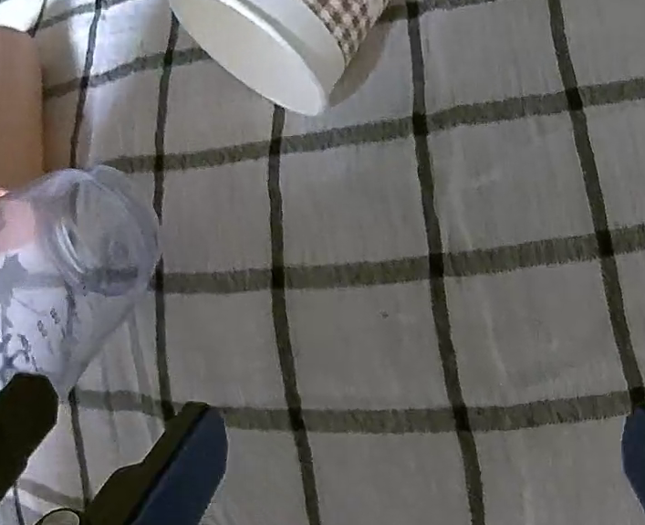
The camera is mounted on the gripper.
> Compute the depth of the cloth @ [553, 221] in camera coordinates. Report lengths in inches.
6.9 inches
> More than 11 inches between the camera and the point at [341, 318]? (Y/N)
N
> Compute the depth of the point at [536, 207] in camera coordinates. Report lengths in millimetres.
178 millimetres
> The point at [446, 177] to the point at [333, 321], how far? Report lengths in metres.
0.064 metres
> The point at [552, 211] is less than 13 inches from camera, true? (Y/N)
Y
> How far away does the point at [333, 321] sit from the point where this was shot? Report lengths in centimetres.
19.9 centimetres
